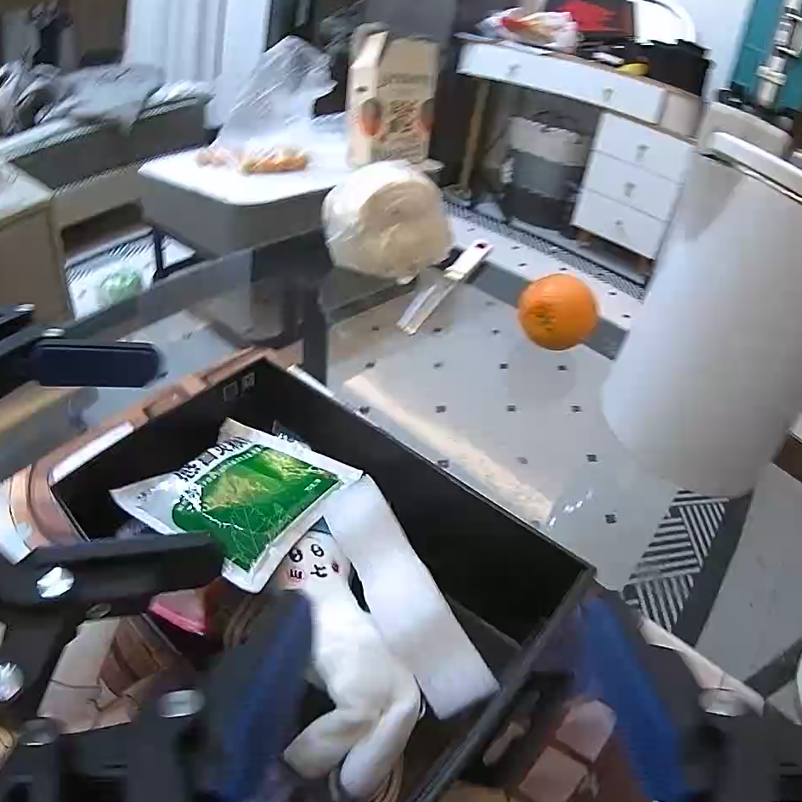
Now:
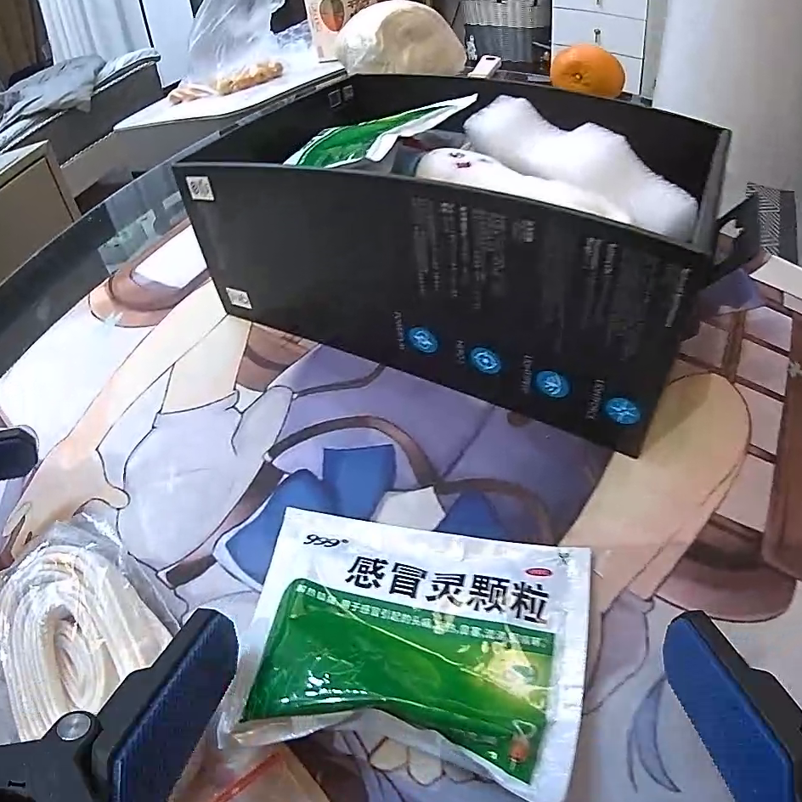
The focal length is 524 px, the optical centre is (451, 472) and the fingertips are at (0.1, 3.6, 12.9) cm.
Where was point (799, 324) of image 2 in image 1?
[614, 741]
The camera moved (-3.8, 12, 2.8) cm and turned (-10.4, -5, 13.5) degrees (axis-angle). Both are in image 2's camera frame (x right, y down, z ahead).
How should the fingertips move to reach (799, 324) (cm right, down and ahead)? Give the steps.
In image 1: (614, 741)
Lens distortion: too large to triangulate
Depth by eye ≈ 19.1 cm
Right of the camera ≈ 15.7 cm
Down from the camera ≈ -6.7 cm
Offset = (right, down, depth) - fingertips = (15.7, -6.7, 19.1) - (0.1, 3.6, 12.9) = (15.6, -10.3, 6.2) cm
Between the fingers? no
